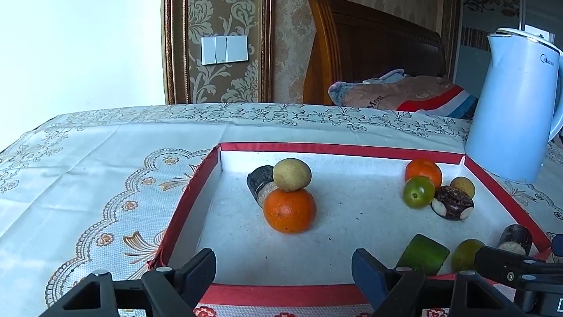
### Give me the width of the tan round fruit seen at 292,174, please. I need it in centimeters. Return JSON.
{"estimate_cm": 3.2}

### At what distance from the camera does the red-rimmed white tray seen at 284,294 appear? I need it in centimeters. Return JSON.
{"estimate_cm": 16.5}

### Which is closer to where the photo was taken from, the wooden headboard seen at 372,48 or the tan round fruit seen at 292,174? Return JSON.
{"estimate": "tan round fruit"}

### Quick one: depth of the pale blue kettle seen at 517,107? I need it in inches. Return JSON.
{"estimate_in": 12.7}

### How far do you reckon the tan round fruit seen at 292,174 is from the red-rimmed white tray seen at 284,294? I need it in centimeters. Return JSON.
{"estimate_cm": 9.5}

